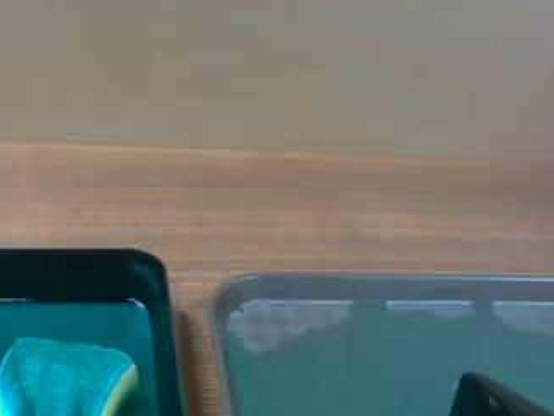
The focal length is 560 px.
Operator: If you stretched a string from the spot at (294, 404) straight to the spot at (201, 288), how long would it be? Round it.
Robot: Estimated: 12 centimeters.
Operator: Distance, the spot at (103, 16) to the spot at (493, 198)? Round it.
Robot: I get 44 centimeters.
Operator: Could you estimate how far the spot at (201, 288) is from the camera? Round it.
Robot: Roughly 40 centimeters.
